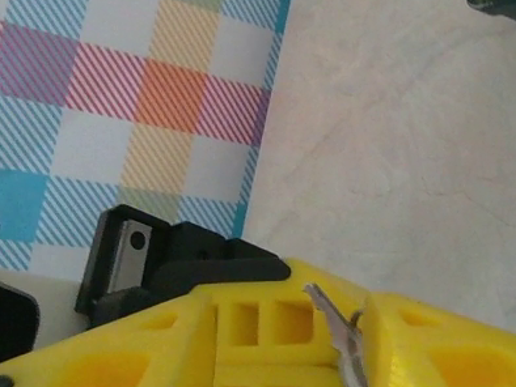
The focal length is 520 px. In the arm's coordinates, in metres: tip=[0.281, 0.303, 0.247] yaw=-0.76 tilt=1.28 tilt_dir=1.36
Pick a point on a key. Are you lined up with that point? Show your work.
Key: pixel (341, 347)
Going straight down, the gripper lands: right of the picture
Offset right in the picture ≈ -0.009 m
Offset up in the picture ≈ -0.003 m
Picture right, in the arm's axes = (cos(yaw), sin(yaw)) = (cos(-0.76), sin(-0.76)) = (0.725, -0.689)
Picture up, in the arm's axes = (-sin(yaw), cos(yaw)) = (0.689, 0.725)
Move = offset right * picture right + offset up * picture up = -0.009 * (0.725, -0.689) + (-0.003) * (0.689, 0.725) = (-0.009, 0.004) m
New position = tip + move = (0.281, 0.303) + (-0.009, 0.004) = (0.272, 0.307) m
Distance to move = sqrt((-0.009)^2 + 0.004^2) = 0.010 m
Lined up (within 0.02 m)? 0.010 < 0.02, so yes
